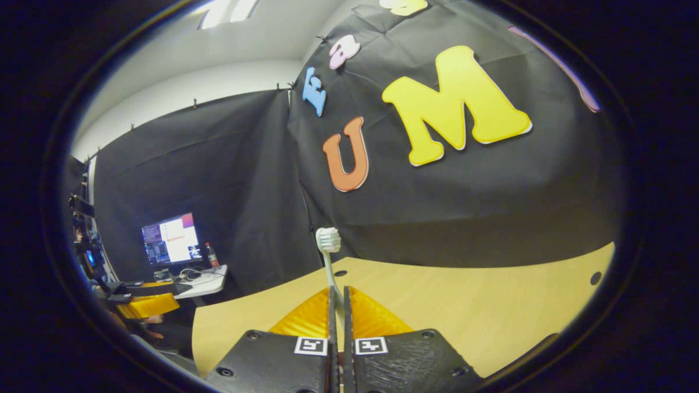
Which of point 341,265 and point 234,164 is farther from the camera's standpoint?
point 234,164

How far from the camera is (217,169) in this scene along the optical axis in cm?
101.0

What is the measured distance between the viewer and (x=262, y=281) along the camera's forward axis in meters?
1.024

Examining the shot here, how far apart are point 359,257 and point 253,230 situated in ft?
2.275

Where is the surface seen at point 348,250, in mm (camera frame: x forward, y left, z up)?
(895, 6, -305)

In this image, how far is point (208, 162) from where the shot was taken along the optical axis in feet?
3.224

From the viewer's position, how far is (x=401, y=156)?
523 millimetres

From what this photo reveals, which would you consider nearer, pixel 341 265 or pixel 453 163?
pixel 453 163

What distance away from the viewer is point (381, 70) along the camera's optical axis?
492mm

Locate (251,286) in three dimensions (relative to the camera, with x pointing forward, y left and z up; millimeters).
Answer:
(999, 661, -681)

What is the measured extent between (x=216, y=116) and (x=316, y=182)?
38.37 inches

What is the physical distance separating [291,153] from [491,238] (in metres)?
1.175

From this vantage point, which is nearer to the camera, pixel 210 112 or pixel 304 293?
pixel 304 293

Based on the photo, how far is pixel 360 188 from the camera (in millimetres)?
718

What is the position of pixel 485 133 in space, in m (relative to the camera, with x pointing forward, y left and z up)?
(0.297, -0.287, 0.154)

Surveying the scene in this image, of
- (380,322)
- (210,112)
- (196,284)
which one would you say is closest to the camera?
(380,322)

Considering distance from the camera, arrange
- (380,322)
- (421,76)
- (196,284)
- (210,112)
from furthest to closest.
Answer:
(210,112) > (196,284) > (421,76) > (380,322)

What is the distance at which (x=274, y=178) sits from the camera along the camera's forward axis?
1112 millimetres

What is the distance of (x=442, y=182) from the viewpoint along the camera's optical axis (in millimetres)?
423

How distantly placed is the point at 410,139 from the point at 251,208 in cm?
103.1

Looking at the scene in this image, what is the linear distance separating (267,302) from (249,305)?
0.090 m

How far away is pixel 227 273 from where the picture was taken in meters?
0.970

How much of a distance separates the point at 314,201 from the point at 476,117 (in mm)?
914
